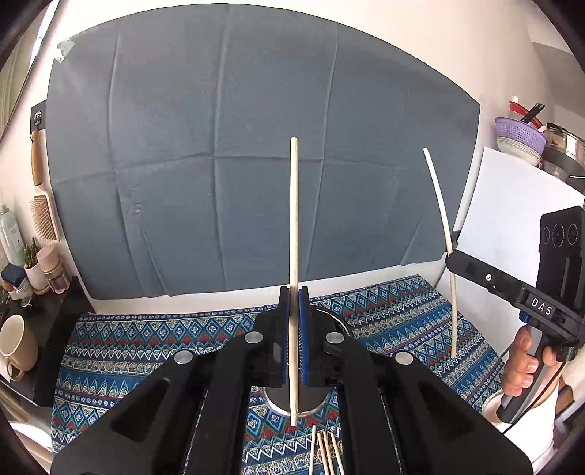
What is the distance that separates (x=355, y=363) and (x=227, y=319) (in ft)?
1.408

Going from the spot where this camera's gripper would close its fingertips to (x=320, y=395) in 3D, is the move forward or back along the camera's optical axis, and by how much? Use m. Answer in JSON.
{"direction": "forward", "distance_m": 0.147}

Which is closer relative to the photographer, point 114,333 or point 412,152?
point 114,333

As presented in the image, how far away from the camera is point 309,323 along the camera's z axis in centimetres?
8.5

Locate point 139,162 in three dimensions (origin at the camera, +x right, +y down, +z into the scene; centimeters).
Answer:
(-26.7, -13.3, 31.2)

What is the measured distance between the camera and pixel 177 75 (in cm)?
26.3

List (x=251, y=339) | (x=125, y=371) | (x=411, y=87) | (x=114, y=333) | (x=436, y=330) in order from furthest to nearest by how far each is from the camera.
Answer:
(x=436, y=330) → (x=411, y=87) → (x=114, y=333) → (x=125, y=371) → (x=251, y=339)

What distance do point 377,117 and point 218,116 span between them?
32.0 centimetres

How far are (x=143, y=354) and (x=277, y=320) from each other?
406 millimetres

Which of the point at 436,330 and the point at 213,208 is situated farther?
the point at 436,330

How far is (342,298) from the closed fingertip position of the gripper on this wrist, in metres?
0.438

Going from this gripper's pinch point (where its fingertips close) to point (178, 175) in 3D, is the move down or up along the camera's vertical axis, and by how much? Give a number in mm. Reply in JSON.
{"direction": "up", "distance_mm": 143}

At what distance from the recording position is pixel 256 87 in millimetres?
317

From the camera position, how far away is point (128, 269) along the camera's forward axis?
1.309 feet

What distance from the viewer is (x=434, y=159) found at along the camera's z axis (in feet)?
1.668

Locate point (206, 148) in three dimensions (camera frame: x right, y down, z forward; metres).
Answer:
(-0.145, -0.152, 0.344)

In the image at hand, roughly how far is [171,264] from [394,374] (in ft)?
1.543

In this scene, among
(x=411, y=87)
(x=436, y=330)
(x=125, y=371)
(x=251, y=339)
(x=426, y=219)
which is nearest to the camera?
(x=251, y=339)

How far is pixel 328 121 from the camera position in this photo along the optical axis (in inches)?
15.13

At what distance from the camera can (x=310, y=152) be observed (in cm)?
40.5

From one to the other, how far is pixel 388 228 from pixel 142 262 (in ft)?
1.987

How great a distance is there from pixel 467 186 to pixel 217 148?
80.9cm

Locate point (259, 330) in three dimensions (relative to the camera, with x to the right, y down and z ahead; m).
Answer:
(-0.013, 0.037, 0.085)

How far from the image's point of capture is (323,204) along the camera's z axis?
46.8 cm

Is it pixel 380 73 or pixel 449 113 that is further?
pixel 449 113

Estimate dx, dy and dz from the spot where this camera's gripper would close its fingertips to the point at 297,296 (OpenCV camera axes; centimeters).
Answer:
(0.3, -0.4, -1.2)

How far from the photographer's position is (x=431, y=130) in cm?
46.0
